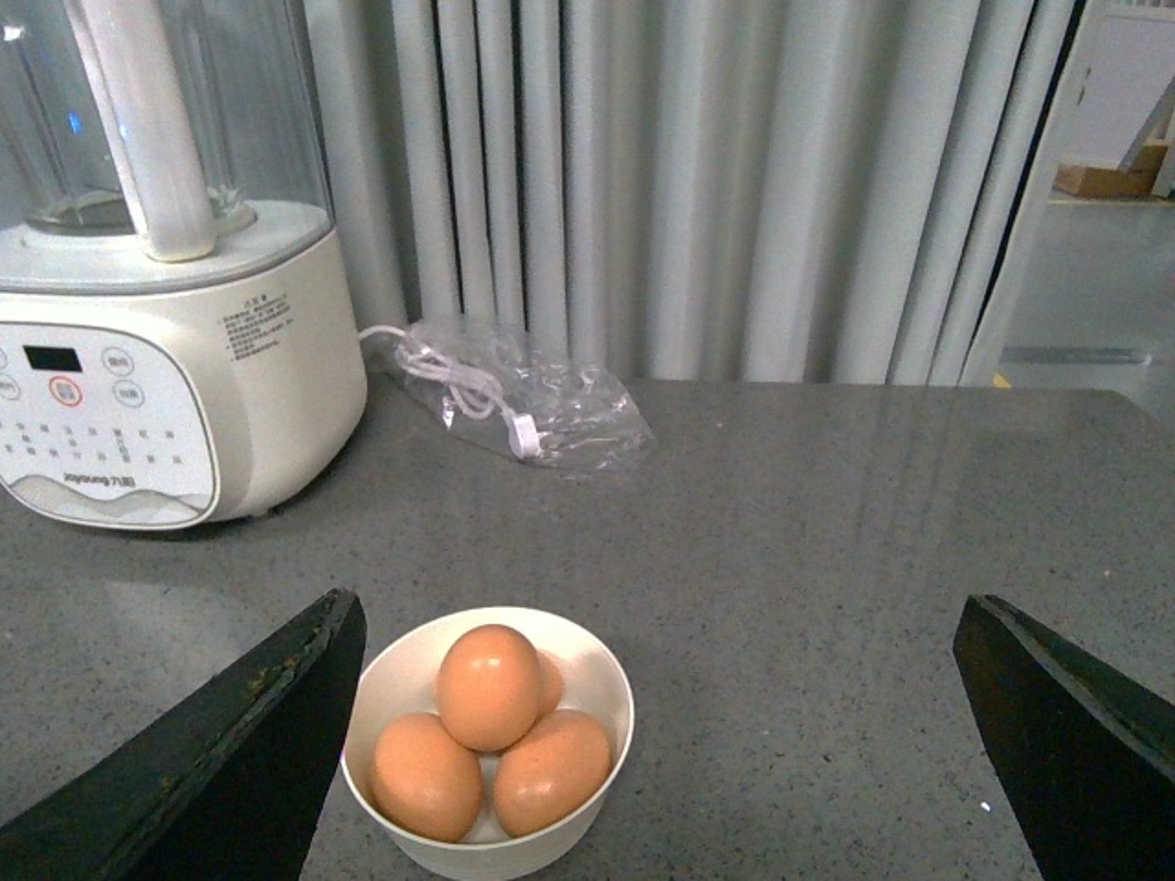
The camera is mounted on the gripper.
Looking from the camera, on which side of the egg near (426, 779) would you find the white blender, left or right?
Left.
Suppose the camera were aimed squarely at the egg near (426, 779). Which way, right or left, should it pan to center the white blender?
Left.
Plotting raw top-origin pixel (x, y) centers on a standard y-up chart, which point sits nearer the chart's top, the egg near (426, 779) or the white blender?
The egg.
Sweeping your gaze down the frame from its upper edge, which would you notice first, the egg near (426, 779) or the white blender?
The white blender.
